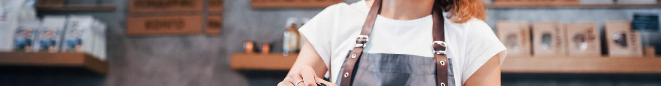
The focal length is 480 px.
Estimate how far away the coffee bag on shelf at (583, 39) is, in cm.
219.7
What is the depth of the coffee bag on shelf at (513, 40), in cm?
224.2
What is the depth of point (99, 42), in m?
2.65
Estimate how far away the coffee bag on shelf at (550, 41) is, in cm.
222.1
